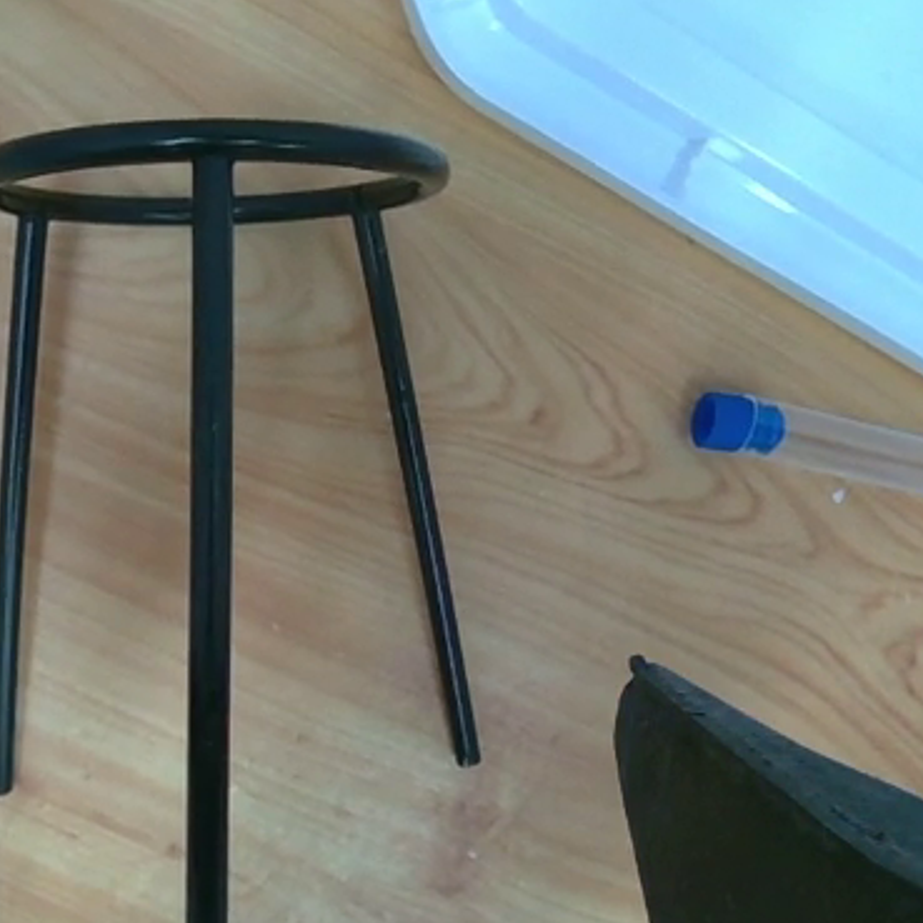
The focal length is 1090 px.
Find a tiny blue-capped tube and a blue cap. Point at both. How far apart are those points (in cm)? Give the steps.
Tiny blue-capped tube: at (874, 453), depth ≈ 24.6 cm
Blue cap: at (741, 423), depth ≈ 23.4 cm
Offset in the image plane ≈ 3.6 cm
Depth offset = 24.6 − 23.4 = 1.2 cm
Total distance = √(offset in the image plane² + depth offset²) = √(3.6² + 1.2²) = 3.8 cm
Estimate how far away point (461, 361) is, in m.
0.237
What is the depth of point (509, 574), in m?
0.246
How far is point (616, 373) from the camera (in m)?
0.240
